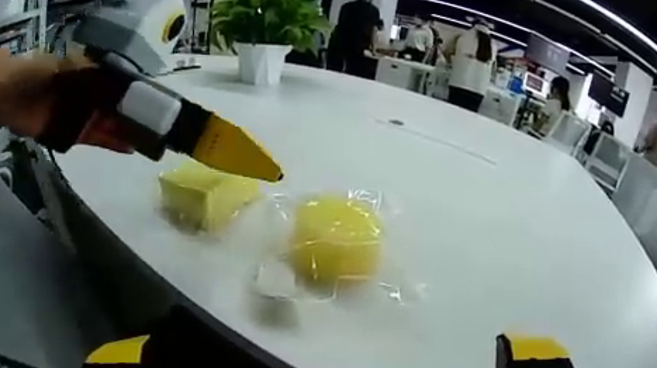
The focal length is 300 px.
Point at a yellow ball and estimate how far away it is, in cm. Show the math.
Location: (335, 240)
Endpoints: (291, 240), (380, 240)
Size in the image = 380 − 291 = 89 px
Actual size ≈ 7.1 cm
Distance = focal length × actual size / size in the image = 300 × 7.1 / 89 = 23.9 cm
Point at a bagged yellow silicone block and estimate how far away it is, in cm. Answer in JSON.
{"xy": [204, 195], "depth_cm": 25.0}
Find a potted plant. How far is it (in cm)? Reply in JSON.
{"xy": [270, 20], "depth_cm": 66.7}
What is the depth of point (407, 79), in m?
2.986
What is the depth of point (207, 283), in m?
0.217
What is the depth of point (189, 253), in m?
0.239
